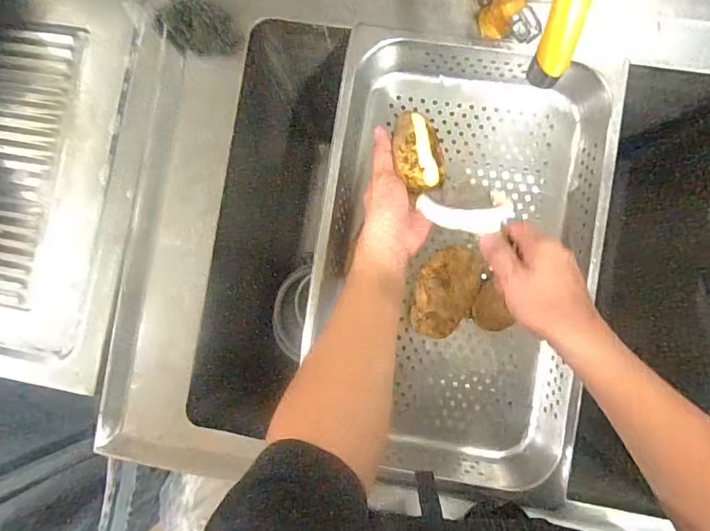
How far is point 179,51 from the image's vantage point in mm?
602

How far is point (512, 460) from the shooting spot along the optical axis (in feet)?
1.87

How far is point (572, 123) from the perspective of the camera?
592mm

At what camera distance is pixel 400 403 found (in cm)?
61.8

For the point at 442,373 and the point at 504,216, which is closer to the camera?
the point at 504,216

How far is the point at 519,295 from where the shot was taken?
410mm

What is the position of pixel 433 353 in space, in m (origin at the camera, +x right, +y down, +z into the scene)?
(0.102, 0.114, 0.621)

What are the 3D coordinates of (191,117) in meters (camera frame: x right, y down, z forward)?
(-0.208, -0.189, 0.611)

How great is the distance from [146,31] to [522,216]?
530 mm

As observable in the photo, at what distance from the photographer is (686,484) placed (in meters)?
0.35

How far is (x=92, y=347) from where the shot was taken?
1.915 feet

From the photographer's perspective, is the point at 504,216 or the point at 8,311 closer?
the point at 504,216

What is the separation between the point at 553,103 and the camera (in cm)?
60.2

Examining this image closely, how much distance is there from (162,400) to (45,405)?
0.61 metres

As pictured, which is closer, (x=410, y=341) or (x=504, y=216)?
(x=504, y=216)

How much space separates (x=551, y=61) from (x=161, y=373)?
0.54m

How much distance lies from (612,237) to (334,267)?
0.35 meters

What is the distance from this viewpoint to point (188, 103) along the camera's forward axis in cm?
61.2

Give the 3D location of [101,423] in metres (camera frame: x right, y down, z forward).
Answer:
(-0.308, 0.193, 0.584)

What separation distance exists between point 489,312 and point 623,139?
0.874 ft

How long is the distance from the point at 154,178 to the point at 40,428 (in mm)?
724
